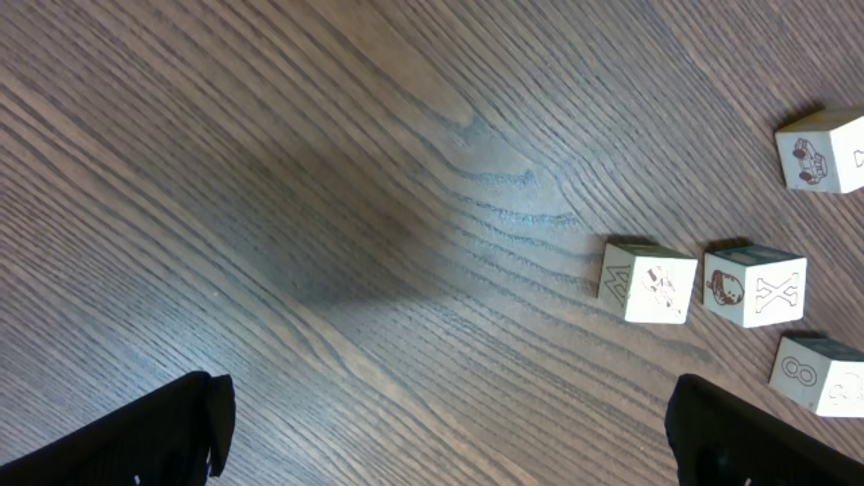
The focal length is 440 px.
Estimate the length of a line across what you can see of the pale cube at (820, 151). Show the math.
True span: about 3.9 cm
Opposite edges: (820, 112), (820, 191)
Span in the image = 191 - 112 = 79 px
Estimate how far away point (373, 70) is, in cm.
19.5
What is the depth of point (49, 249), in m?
0.197
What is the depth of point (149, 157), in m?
0.193
